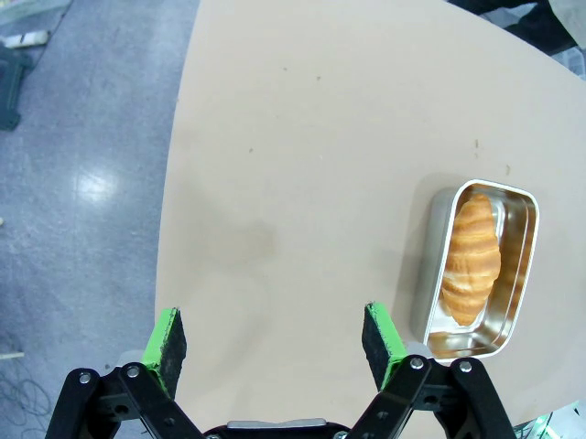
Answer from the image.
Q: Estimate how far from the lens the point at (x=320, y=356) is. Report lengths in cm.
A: 33.9 cm
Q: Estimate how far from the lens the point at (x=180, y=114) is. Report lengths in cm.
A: 28.6 cm
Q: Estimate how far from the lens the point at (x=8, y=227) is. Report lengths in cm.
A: 103.7 cm
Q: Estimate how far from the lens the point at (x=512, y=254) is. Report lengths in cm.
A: 32.4 cm
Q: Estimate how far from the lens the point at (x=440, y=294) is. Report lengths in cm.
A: 34.4 cm
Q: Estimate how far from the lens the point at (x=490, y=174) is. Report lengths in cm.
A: 33.4 cm
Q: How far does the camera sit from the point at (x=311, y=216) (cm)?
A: 31.5 cm
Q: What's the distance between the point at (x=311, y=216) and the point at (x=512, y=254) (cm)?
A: 23.9 cm
